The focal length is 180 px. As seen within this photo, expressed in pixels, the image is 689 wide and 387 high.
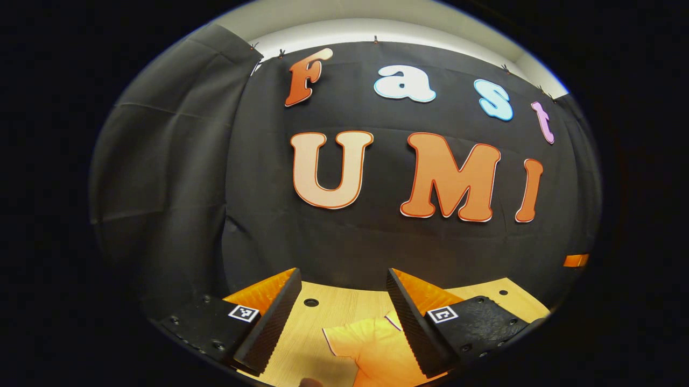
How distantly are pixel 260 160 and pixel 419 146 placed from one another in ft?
1.96

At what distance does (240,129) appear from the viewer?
0.57m

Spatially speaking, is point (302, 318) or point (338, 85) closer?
point (302, 318)

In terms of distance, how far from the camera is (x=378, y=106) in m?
0.53

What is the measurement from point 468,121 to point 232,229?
3.421ft

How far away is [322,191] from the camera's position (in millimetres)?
617

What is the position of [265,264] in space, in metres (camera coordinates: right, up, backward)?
(-0.351, -0.340, -0.651)

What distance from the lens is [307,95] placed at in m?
0.59

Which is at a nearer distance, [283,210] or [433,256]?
[433,256]

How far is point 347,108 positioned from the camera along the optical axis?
0.56 m

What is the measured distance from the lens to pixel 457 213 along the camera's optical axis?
0.48 metres

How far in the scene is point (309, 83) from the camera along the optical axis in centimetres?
58.1

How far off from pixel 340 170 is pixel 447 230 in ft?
1.45

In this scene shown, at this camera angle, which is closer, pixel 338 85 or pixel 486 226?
pixel 486 226

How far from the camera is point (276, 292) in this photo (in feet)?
0.34

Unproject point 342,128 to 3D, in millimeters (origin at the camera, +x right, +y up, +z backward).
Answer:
(-10, 280, -576)

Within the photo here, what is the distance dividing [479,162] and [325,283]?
0.80 meters

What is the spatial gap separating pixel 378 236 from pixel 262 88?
881mm

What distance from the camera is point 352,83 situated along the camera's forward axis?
1.770 ft

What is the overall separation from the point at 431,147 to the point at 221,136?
2.557 feet

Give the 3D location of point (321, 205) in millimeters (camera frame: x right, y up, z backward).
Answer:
(-87, -33, -622)
